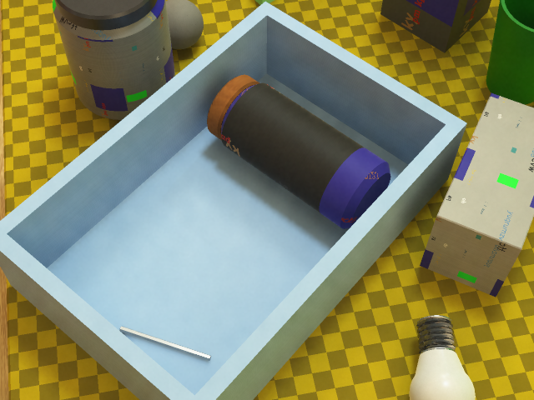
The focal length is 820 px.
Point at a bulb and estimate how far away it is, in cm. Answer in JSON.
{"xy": [439, 363], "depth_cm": 55.1}
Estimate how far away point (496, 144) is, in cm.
60.6
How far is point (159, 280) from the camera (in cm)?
62.4
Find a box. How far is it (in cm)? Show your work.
Pixel: (487, 201)
Endpoints: (459, 281), (531, 107)
Size in the image = sqrt((531 - 459)^2 + (281 - 107)^2) = 188 px
Physical size: about 14.4 cm
Depth = focal length * physical size / size in the image = 820 * 14.4 / 188 = 62.8 cm
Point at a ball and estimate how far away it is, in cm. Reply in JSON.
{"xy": [183, 23], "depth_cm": 72.2}
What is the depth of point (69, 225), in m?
0.620
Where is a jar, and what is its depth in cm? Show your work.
Pixel: (298, 150)
Endpoints: (274, 180), (318, 117)
Size in the image = sqrt((318 - 274)^2 + (180 - 117)^2) = 77 px
Physical size: about 6.0 cm
Depth = focal length * physical size / size in the image = 820 * 6.0 / 77 = 63.9 cm
